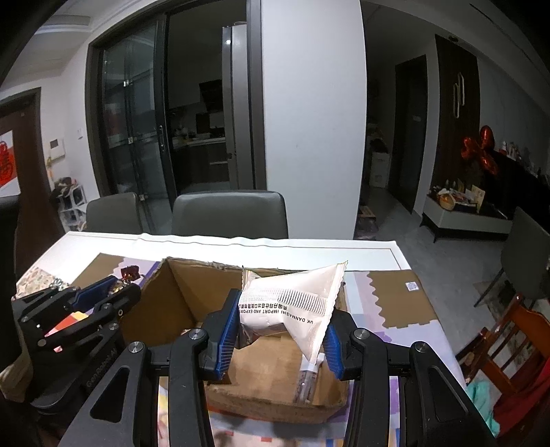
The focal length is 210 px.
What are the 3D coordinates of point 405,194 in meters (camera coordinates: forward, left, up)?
(2.551, -1.774, 0.590)

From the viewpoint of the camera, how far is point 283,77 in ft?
3.075

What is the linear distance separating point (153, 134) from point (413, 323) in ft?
5.855

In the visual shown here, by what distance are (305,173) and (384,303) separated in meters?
1.011

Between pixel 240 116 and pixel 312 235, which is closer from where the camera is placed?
pixel 240 116

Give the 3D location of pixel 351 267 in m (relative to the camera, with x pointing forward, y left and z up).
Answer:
(0.477, -0.172, -0.072)

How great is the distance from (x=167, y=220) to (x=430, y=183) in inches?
106.46

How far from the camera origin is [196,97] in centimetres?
272.5

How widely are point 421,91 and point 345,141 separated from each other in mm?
1894

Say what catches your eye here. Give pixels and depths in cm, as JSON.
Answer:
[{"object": "white snack packet", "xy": [292, 303], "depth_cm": 9.3}]

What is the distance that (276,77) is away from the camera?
94.0 cm

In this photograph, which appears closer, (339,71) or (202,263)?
(202,263)

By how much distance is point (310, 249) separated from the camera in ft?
1.789

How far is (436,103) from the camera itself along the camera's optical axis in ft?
4.701

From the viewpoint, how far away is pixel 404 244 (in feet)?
5.920

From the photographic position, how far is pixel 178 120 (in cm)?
306.6

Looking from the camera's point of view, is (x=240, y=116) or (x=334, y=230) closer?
(x=240, y=116)

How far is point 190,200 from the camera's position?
63.0cm
